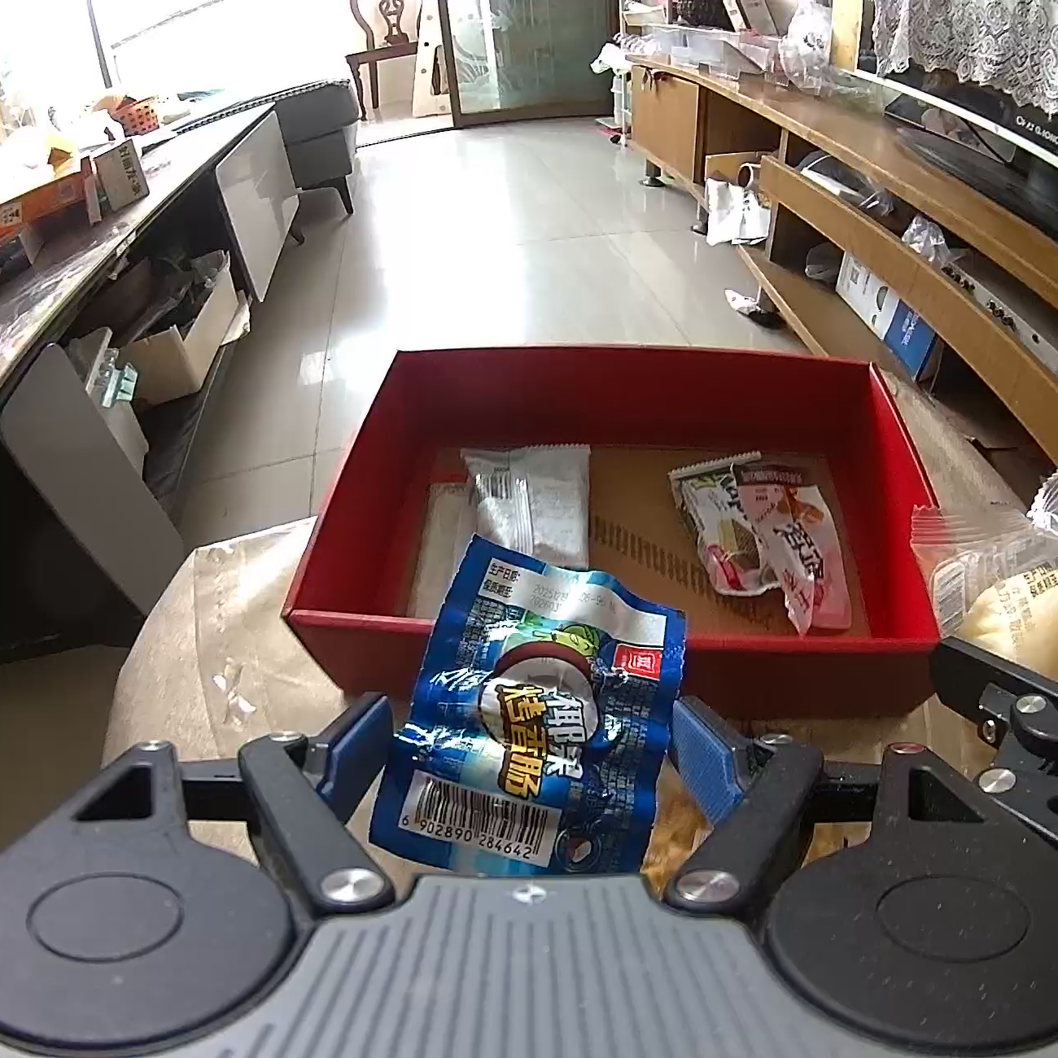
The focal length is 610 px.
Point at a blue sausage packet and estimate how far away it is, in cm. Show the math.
Pixel: (536, 709)
Edges: (414, 689), (661, 760)
Span in the image = √((661 − 414)² + (760 − 689)²) = 257 px
Physical span ≈ 6.2 cm
Depth = focal length × physical span / span in the image = 610 × 6.2 / 257 = 14.7 cm
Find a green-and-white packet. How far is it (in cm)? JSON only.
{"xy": [719, 530], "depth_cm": 28.9}
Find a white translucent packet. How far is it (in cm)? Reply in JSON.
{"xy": [536, 505], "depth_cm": 28.8}
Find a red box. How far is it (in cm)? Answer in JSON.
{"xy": [767, 683], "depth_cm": 21.8}
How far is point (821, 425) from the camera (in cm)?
31.8
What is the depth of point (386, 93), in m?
2.308
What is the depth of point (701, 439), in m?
0.340
